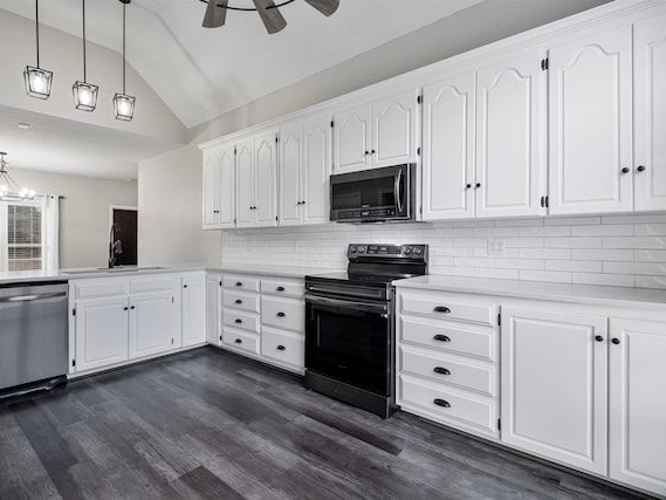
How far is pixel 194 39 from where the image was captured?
404 centimetres

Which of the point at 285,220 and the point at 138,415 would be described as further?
the point at 285,220

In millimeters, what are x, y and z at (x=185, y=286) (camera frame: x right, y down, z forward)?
(-1597, 392, 3939)

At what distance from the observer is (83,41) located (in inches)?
156

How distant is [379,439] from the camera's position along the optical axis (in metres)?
2.25

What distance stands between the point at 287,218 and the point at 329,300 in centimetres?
113

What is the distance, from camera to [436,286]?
2322 mm

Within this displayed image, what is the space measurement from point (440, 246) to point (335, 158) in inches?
45.1

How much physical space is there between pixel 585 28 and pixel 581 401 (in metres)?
1.94

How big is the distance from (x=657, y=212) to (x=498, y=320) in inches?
39.9

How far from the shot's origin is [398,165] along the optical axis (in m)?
2.71

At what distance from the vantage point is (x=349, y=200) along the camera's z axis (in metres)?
3.03

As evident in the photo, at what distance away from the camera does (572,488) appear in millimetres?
1833

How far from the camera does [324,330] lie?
289 cm

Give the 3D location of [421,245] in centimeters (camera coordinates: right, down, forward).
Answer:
(71, -4, 297)

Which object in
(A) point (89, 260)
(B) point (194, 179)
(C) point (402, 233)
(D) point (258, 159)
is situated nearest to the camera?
(C) point (402, 233)

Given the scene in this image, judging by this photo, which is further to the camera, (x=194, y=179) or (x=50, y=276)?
(x=194, y=179)

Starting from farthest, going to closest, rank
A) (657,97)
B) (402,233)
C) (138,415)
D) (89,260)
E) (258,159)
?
(89,260)
(258,159)
(402,233)
(138,415)
(657,97)

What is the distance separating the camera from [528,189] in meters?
2.22

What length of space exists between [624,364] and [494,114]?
154cm

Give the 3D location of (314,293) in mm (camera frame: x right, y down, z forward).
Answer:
(-153, 347, 2950)

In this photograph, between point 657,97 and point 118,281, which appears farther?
point 118,281

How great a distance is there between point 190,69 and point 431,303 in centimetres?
407
